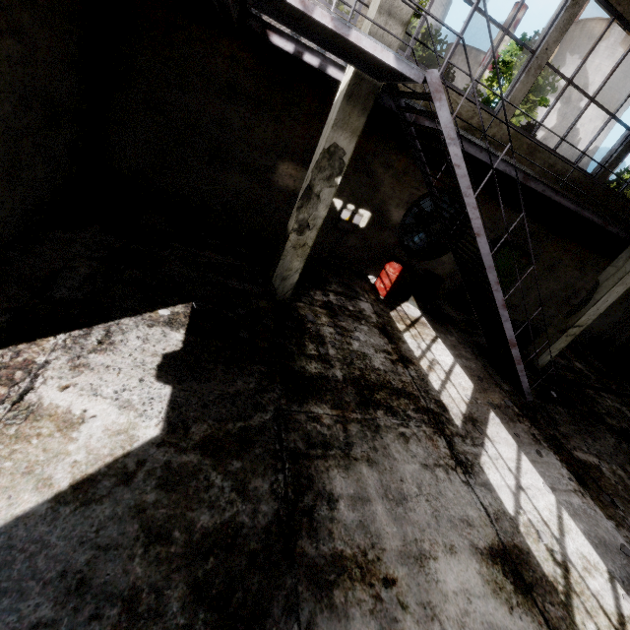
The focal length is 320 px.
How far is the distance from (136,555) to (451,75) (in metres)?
15.1

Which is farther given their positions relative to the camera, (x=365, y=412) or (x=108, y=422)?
(x=365, y=412)

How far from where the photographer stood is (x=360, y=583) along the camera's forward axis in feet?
9.82

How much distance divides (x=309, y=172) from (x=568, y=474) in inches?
278

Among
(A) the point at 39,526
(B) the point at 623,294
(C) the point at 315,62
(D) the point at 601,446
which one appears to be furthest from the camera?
(B) the point at 623,294

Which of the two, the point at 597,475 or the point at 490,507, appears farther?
the point at 597,475

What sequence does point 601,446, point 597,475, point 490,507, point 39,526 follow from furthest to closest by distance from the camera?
point 601,446 > point 597,475 > point 490,507 > point 39,526

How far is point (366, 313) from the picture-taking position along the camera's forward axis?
7.64 m

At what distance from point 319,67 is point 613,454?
31.9ft

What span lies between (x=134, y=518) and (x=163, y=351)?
6.71 feet

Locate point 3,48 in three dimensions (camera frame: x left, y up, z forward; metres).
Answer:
(3.70, 3.16, 3.74)

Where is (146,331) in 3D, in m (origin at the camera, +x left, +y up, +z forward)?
(2.36, -0.23, 4.41)

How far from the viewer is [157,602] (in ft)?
7.73

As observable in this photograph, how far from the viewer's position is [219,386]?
4160 mm

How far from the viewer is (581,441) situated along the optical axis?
6863 mm

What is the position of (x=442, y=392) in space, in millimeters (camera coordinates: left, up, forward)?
(-2512, -1523, 6207)

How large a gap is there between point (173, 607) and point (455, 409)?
5.12 m

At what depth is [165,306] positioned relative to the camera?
4.98 meters

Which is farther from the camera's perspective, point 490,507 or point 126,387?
point 490,507

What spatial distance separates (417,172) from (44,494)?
30.1 ft

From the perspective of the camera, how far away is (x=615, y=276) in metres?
7.77

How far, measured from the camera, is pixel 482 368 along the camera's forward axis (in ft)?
25.6

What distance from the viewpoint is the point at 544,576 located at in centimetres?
385
